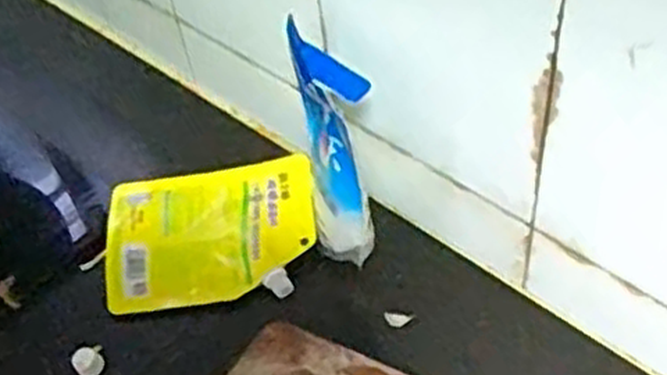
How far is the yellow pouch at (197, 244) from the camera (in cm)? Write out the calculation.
Opposite edges: (105, 250), (317, 225)
Real size: about 18.1 cm
Size in the image = sqrt((317 - 105)^2 + (250 - 225)^2) = 213 px
Focal length: about 870 px
Distance = focal length * real size / size in the image = 870 * 18.1 / 213 = 73.9 cm
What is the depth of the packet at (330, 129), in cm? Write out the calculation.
Opposite edges: (292, 15), (330, 258)
Real size: about 18.5 cm
Size in the image = sqrt((330 - 292)^2 + (258 - 15)^2) = 246 px
Distance = focal length * real size / size in the image = 870 * 18.5 / 246 = 65.4 cm
